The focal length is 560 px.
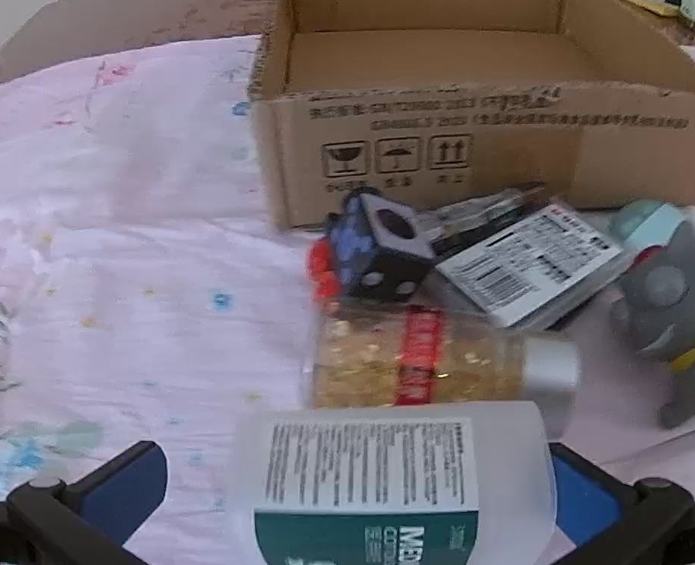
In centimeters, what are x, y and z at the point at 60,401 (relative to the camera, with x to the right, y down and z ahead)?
(-12.1, 4.9, 21.3)

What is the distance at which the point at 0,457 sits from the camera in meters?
0.192

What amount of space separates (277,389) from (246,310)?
4.4 cm

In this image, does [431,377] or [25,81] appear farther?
[25,81]

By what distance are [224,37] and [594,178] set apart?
14.10 inches

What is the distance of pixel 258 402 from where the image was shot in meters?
0.215

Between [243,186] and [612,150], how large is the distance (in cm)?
19.6

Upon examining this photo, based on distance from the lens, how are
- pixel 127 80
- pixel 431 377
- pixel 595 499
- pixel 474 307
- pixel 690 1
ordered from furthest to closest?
pixel 690 1, pixel 127 80, pixel 474 307, pixel 431 377, pixel 595 499

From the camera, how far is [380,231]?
0.203 metres

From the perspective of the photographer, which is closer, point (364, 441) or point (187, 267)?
point (364, 441)

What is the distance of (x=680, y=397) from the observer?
191 millimetres

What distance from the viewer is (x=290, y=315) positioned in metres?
0.245

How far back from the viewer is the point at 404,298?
21.9 cm

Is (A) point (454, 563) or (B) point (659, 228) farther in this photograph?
(B) point (659, 228)

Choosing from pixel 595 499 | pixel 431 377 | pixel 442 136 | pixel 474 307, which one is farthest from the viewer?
pixel 442 136

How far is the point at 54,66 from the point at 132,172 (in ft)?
0.852

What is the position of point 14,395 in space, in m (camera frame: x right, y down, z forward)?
(-0.146, 0.048, 0.213)

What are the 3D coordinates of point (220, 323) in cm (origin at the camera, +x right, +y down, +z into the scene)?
(-5.6, 1.8, 24.3)

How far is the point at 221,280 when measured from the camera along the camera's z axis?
0.260 metres

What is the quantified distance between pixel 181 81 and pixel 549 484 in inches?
15.24

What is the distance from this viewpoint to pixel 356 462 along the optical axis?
124mm

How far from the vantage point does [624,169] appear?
261 millimetres

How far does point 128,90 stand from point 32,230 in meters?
0.162
